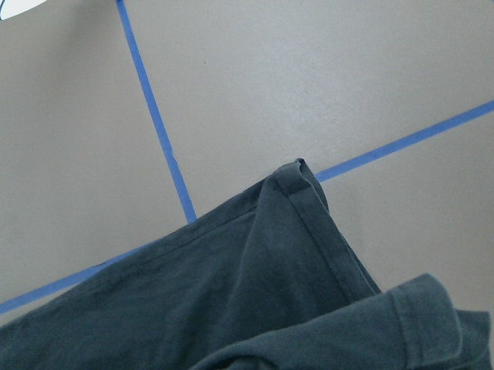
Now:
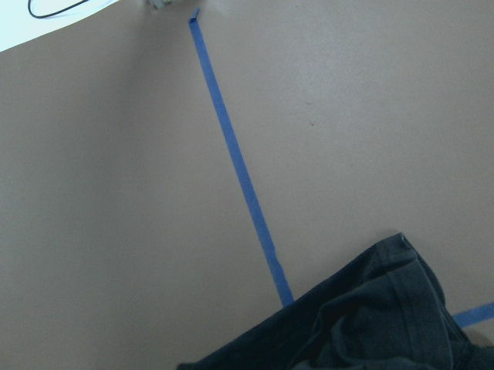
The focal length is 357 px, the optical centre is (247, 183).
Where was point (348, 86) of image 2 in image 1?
[236, 38]
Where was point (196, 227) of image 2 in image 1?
[115, 147]
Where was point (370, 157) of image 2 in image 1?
[251, 85]
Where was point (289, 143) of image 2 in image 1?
[190, 81]
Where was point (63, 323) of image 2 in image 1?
[4, 229]
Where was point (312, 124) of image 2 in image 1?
[209, 66]
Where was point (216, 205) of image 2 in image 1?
[132, 130]
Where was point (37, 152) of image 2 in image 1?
out of view
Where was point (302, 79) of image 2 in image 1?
[202, 36]
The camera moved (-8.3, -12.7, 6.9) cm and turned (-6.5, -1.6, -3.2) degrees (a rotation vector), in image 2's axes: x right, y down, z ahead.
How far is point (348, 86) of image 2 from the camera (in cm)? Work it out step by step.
In image 1: (236, 38)
Lens distortion: small
Without the rotation = (236, 38) rotated by (6.5, 1.6, 3.2) degrees = (255, -12)
Disparity in y = -12 - 86 = -98 px
Pixels from centre = -12 - 183 = -195 px
Depth = (focal length * move down - pixels from centre * move ahead) / disparity = (357 * (-12.7) - (-195) * 6.9) / (-98) = (-4533.9 - (-1345.5)) / (-98) = -3188.4 / (-98) = 32.5 cm
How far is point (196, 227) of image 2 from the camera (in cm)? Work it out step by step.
In image 1: (115, 147)
Lens distortion: small
Without the rotation = (115, 147) rotated by (6.5, 1.6, 3.2) degrees = (127, 99)
Disparity in y = 99 - 227 = -128 px
Pixels from centre = 99 - 183 = -84 px
Depth = (focal length * move down - pixels from centre * move ahead) / disparity = (357 * (-12.7) - (-84) * 6.9) / (-128) = (-4533.9 - (-579.6)) / (-128) = -3954.3 / (-128) = 30.9 cm
